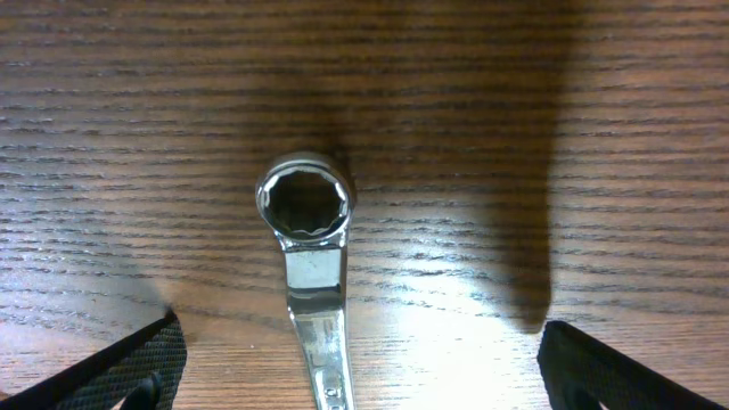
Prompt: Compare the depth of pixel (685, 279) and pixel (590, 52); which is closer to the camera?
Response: pixel (590, 52)

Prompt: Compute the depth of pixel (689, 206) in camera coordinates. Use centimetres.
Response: around 8.4 cm

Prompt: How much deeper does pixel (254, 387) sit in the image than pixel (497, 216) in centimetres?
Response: around 2.6 cm

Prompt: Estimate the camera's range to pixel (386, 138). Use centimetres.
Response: around 7.4 cm

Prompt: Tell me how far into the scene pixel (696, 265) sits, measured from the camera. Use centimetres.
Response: around 9.3 cm

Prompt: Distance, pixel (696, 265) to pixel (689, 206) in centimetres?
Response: around 2.0 cm

